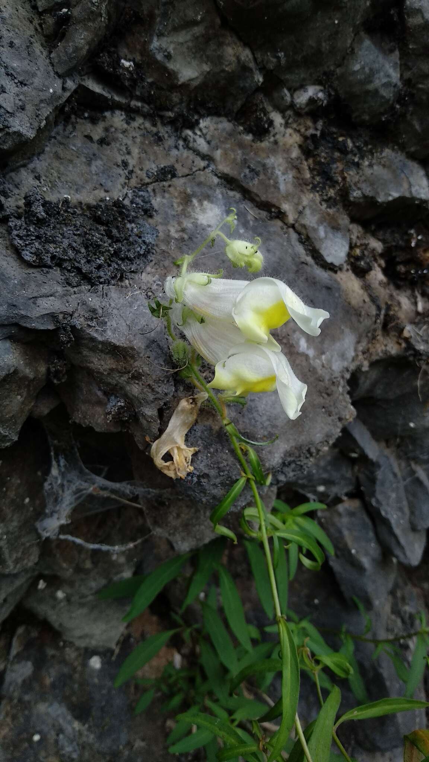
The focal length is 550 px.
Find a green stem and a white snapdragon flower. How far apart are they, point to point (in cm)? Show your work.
Green stem: at (204, 244), depth ≈ 13.0 cm
White snapdragon flower: at (246, 303), depth ≈ 12.4 cm
Difference across the image ≈ 1.8 cm
Depth difference = 13.0 - 12.4 = 0.6 cm
Total distance = √(difference across the image² + depth difference²) = √(1.8² + 0.6²) = 1.9 cm
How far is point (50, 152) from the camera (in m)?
0.157
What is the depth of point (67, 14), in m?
0.144
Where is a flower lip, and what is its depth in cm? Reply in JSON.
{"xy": [272, 309], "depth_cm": 12.4}
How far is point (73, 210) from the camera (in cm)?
15.6
